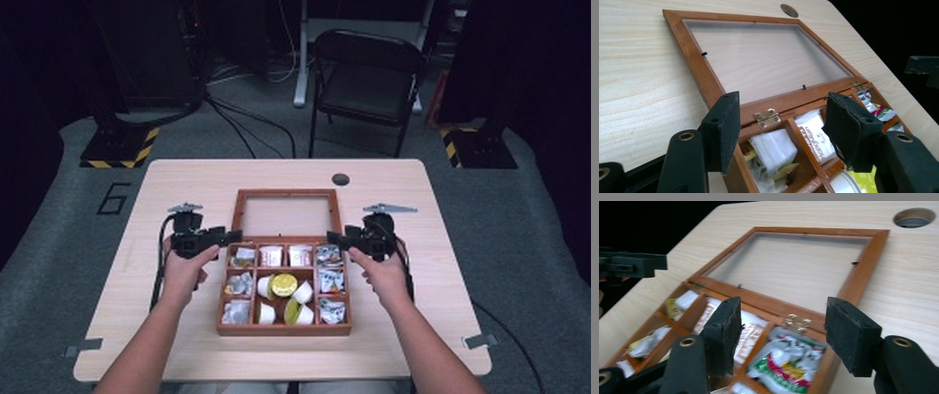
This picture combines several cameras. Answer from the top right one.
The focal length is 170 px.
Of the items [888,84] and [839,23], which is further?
[839,23]

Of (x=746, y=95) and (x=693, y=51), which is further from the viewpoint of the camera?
(x=746, y=95)

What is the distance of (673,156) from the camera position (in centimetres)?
5.6

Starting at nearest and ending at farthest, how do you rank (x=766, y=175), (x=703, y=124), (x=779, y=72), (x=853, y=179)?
(x=703, y=124)
(x=766, y=175)
(x=853, y=179)
(x=779, y=72)

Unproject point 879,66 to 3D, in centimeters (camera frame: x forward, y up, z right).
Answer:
(47.5, 8.3, 30.3)

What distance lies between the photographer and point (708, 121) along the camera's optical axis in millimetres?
72

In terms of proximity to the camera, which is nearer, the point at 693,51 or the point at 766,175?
the point at 766,175

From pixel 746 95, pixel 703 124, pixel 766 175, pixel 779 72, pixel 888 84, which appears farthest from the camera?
pixel 888 84

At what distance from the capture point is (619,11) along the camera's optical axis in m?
0.210

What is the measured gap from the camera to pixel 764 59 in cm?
28.0

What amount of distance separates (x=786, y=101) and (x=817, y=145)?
0.194ft

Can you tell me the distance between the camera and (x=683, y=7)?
0.261m

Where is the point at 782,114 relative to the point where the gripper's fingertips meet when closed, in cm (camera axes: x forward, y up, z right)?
(5.7, -1.0, 0.4)

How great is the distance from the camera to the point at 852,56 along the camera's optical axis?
432 millimetres

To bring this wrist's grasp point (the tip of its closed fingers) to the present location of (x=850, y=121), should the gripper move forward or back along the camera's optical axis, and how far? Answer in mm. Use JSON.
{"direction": "back", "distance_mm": 35}

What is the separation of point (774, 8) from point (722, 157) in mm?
383

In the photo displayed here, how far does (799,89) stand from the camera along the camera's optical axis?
0.212 meters

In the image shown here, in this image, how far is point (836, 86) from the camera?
0.790 ft

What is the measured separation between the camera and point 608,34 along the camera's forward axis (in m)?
0.190

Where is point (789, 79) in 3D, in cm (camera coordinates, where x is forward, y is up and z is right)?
(28.1, 2.8, 3.3)

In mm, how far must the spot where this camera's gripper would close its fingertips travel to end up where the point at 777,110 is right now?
59

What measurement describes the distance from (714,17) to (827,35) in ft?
0.947

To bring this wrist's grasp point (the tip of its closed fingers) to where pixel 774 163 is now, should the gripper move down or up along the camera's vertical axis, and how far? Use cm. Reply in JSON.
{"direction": "down", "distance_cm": 4.7}

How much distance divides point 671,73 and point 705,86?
6.5 centimetres

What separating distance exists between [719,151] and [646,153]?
118mm

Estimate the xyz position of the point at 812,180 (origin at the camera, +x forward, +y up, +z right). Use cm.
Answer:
(14.7, -7.1, 3.6)
